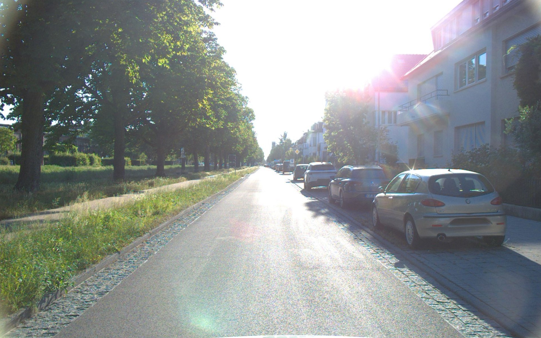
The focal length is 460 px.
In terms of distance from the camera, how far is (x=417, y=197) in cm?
841

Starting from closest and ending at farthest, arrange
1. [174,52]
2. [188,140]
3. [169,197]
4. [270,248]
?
[270,248] → [174,52] → [169,197] → [188,140]

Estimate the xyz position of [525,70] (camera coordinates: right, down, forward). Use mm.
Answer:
(8372, -3090, 14903)

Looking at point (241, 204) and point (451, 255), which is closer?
point (451, 255)

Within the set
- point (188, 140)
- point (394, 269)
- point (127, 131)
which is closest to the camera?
point (394, 269)

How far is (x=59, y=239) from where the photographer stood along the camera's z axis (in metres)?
7.01

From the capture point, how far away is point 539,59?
1421cm

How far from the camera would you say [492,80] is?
19368 mm

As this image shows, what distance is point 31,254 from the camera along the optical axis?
6.07m

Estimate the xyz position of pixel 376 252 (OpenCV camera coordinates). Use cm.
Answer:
(186, 140, 799)

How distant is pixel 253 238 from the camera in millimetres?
9048

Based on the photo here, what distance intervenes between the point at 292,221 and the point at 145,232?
3.90 metres

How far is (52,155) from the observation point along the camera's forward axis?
251 feet

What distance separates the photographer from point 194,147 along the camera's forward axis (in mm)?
56162

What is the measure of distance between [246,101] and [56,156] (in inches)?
1406

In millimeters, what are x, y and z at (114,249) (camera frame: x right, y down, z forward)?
(-2597, 1280, 7665)

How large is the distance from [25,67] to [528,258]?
1467cm

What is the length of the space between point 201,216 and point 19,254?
727cm

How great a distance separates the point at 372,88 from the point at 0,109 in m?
31.1

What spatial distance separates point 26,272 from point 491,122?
62.2 feet

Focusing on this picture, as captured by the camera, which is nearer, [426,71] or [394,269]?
[394,269]

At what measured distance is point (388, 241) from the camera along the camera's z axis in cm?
903

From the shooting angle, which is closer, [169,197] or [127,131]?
[169,197]
